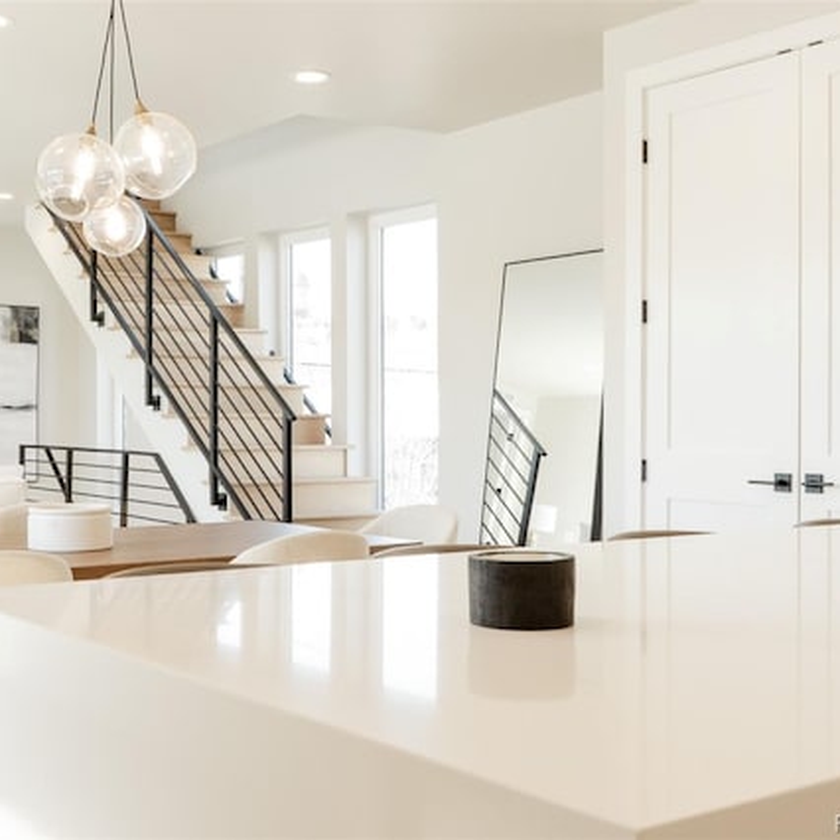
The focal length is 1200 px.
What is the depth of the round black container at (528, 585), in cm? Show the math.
Endpoints: (467, 588), (575, 588)
Actual size ≈ 9.7 cm
Apparent size = 575 − 467 = 108 px
Distance = focal length × actual size ÷ apparent size = 1200 × 9.7 ÷ 108 = 107.8 cm
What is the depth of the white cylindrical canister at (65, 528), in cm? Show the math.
Endpoints: (27, 528), (114, 528)
Actual size ≈ 25.5 cm
Apparent size = 114 − 27 = 87 px
Distance = focal length × actual size ÷ apparent size = 1200 × 25.5 ÷ 87 = 351.7 cm
